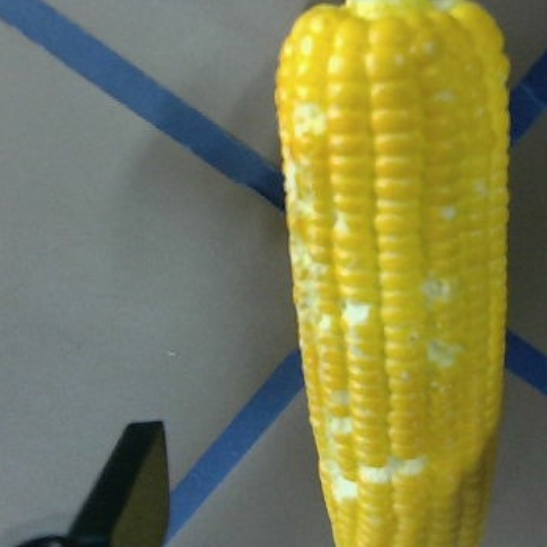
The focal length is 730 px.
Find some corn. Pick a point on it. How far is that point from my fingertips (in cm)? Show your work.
Where the fingertips would meet: pixel (381, 434), depth ≈ 16.0 cm
Corn: pixel (392, 108), depth ≈ 13.3 cm
Forward = object depth - fingertip depth = 13.3 - 16.0 = -2.7 cm
Right of the fingertips ≈ 0.0 cm
Down from the fingertips ≈ -6.9 cm
Total distance = √(forward² + right² + down²) = √((-2.7)² + 0.0² + (-6.9)²) = 7.4 cm
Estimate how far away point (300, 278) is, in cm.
15.8
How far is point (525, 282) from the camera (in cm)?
20.0
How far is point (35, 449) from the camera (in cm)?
21.6
